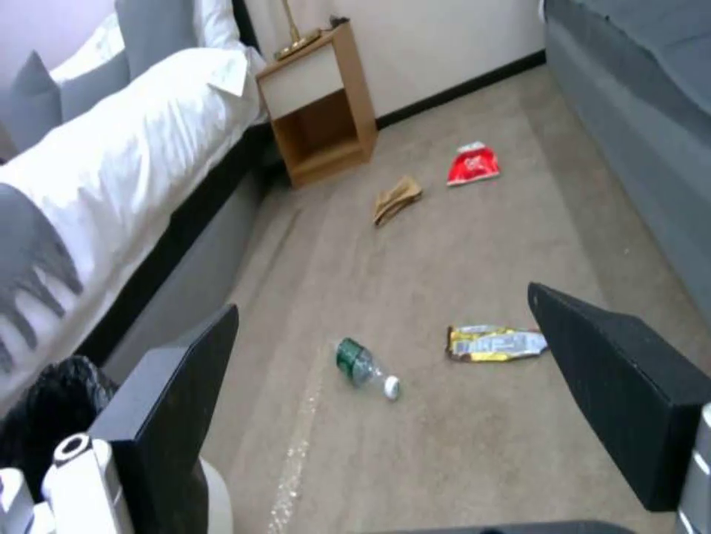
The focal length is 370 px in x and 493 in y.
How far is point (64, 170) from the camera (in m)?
0.849
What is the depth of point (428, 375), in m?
0.735
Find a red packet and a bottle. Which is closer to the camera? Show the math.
Red packet: at (475, 164), depth: about 117.5 cm
Bottle: at (354, 358), depth: about 76.1 cm
Comparison: 76.1 < 117.5
Closer: bottle
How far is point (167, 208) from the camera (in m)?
1.090
